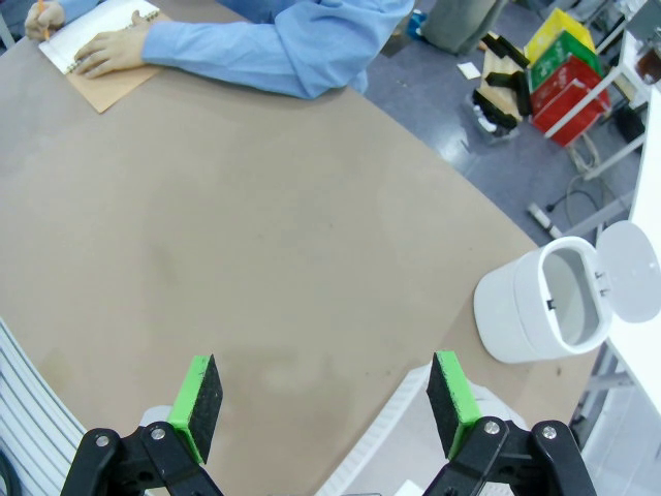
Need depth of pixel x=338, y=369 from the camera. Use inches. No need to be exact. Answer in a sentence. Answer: From the viewpoint of this photo, pixel x=338, y=369 is 17 inches away.
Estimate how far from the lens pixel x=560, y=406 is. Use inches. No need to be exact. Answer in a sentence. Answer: Pixel x=560, y=406 appears at a camera distance of 18 inches.
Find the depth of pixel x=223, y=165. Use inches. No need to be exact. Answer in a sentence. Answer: The distance from the camera to pixel x=223, y=165 is 18 inches.
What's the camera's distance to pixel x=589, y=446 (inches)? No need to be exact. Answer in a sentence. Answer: The scene depth at pixel x=589, y=446 is 51 inches.
